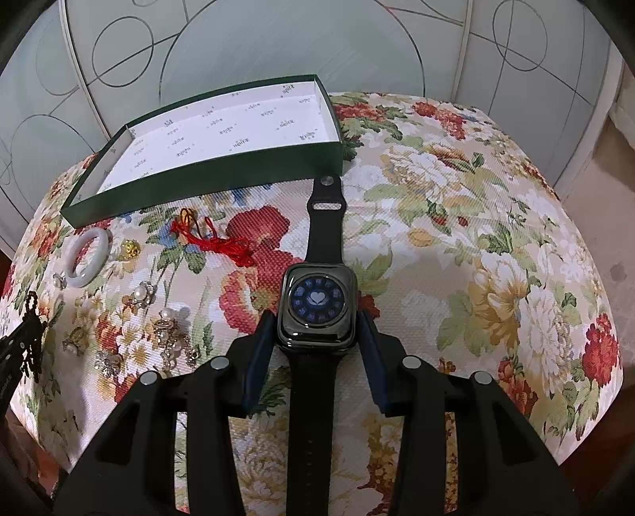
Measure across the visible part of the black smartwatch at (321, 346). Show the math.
Actual size ≈ 3.4 cm
Opposite edges: (278, 344), (350, 348)
Size in pixels = √((350 − 278)² + (348 − 344)²) = 72 px
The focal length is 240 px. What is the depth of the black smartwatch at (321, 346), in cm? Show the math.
Depth = focal length × actual size / size in pixels = 240 × 3.4 / 72 = 11.3 cm
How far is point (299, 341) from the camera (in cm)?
10.8
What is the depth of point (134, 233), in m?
0.18
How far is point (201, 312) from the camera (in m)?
0.14
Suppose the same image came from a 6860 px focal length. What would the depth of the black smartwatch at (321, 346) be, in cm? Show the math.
Depth = focal length × actual size / size in pixels = 6860 × 3.4 / 72 = 323.9 cm
